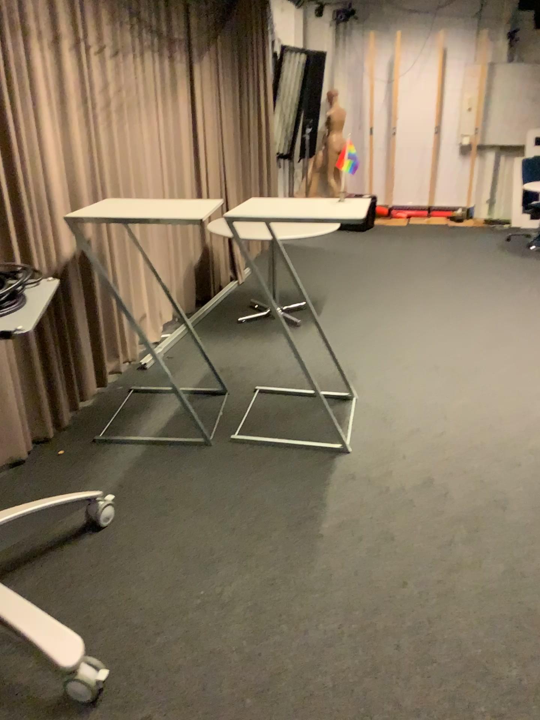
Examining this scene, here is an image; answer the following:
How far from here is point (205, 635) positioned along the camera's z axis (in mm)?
1840

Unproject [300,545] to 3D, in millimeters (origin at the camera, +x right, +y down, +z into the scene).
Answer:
(120, 720, 2217)

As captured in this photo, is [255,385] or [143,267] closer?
[255,385]

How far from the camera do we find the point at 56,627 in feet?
5.46

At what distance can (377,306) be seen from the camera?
16.0 feet

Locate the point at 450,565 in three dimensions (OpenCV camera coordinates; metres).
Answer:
(0.64, 0.75, 2.11)

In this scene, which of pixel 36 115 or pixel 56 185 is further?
pixel 56 185

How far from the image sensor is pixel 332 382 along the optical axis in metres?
3.56

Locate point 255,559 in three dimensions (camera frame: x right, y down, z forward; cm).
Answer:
(-5, 75, 215)

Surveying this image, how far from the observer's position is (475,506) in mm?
2414

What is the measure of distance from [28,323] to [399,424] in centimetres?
205

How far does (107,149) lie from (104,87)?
319 millimetres

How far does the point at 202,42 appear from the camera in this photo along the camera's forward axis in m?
4.48

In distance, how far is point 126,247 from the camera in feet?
11.9

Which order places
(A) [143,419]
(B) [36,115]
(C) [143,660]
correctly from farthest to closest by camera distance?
(A) [143,419], (B) [36,115], (C) [143,660]

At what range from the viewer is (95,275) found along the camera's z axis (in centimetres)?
327

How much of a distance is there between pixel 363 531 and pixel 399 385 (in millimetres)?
1361

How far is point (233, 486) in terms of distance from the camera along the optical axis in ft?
8.48

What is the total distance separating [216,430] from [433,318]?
2.30 m

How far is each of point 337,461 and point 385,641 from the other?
1015 millimetres

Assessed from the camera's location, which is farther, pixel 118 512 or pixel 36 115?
pixel 36 115

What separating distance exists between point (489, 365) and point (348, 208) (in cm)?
179

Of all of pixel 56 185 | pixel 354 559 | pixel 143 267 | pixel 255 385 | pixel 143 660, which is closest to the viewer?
pixel 143 660
